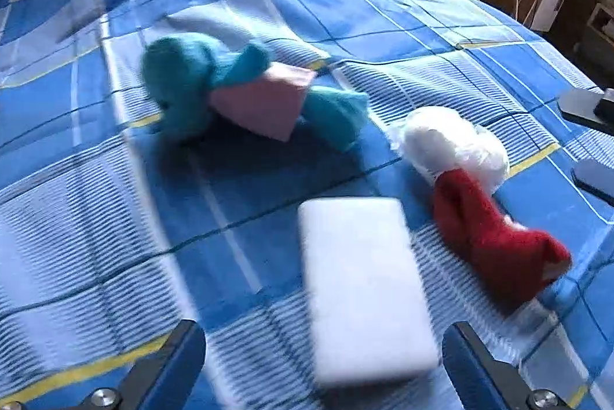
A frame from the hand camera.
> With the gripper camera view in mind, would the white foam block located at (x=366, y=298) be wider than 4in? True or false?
False
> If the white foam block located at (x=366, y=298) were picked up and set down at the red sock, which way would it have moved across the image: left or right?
Right
